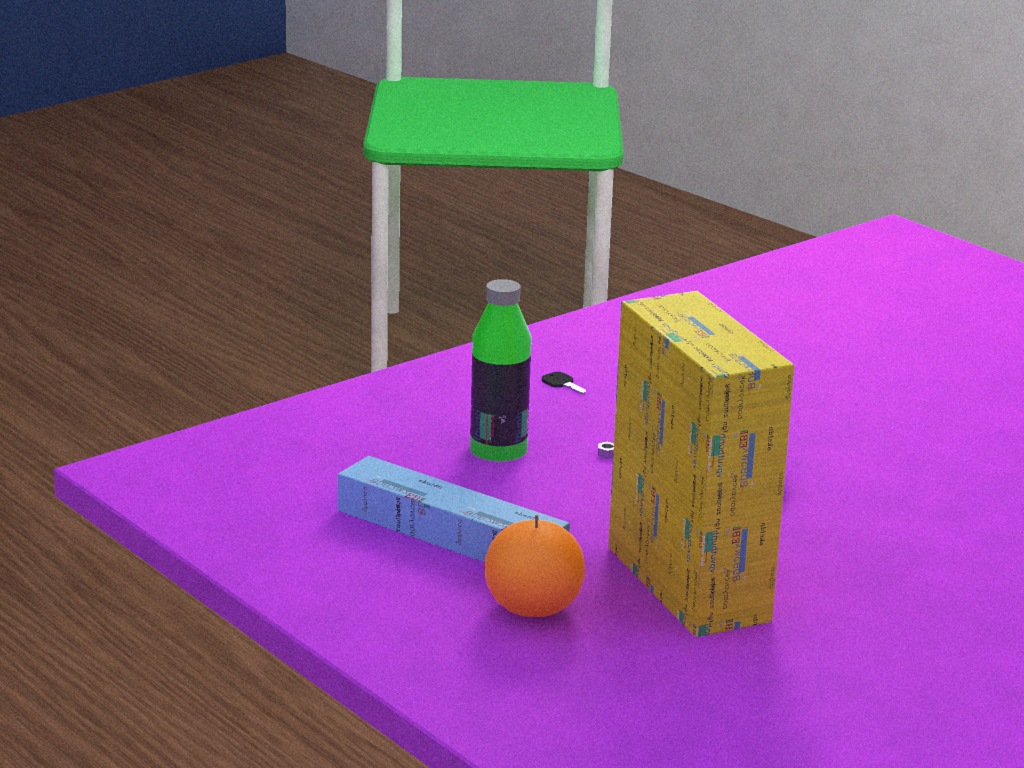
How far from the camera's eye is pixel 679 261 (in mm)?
4682

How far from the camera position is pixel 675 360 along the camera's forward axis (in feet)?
5.76

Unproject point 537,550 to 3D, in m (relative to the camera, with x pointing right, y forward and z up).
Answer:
(0.020, 1.778, -0.129)

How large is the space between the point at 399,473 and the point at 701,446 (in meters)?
0.33

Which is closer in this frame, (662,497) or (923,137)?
(662,497)

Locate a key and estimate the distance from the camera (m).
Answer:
(561,381), 2.222 m

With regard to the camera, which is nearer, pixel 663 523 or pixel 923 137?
pixel 663 523

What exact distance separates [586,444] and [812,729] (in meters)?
0.49

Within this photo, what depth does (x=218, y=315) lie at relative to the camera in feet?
14.29

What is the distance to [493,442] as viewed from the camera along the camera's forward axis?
2.06 metres

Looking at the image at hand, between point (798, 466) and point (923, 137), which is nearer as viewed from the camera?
point (798, 466)

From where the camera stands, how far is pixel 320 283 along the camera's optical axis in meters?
4.52

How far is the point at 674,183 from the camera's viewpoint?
16.699 ft

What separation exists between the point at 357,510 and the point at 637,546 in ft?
0.82

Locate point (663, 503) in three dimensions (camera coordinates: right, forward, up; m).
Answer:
(0.119, 1.812, -0.094)

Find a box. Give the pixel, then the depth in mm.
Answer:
(699,460), 1743 mm

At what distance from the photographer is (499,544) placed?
179.5cm

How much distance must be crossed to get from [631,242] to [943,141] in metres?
0.68

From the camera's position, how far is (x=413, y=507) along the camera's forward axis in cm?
191.9
